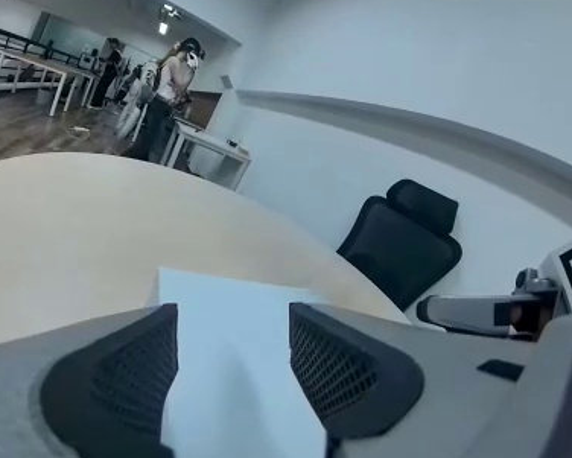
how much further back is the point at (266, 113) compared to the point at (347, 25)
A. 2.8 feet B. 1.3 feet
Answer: A.
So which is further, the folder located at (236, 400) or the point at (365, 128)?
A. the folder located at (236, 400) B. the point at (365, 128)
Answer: B.
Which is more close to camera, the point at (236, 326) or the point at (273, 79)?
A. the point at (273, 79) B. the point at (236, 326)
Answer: B.
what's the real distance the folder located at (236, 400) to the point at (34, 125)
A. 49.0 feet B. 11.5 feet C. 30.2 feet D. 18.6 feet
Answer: B.
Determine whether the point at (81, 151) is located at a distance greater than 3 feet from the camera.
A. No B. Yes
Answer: B.
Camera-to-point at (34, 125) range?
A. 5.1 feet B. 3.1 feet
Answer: A.
